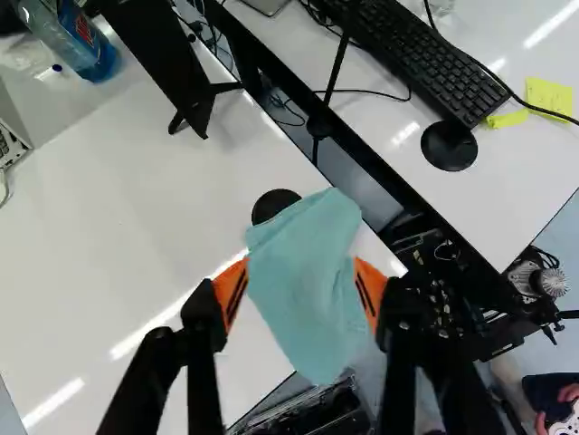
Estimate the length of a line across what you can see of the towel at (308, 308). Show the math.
Actual span ≈ 25.6 cm
Endpoints: (301, 198), (313, 383)
Apparent span = √((313 - 301)² + (383 - 198)²) = 185 px
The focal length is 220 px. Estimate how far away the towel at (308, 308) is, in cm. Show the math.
Distance from the camera = focal length × actual span / apparent span = 220 × 25.6 / 185 = 30.4 cm
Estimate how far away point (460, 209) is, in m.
0.329
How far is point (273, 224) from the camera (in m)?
0.317
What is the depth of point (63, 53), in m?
0.344
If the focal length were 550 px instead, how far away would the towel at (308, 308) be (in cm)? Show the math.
Distance from the camera = focal length × actual span / apparent span = 550 × 25.6 / 185 = 76.1 cm
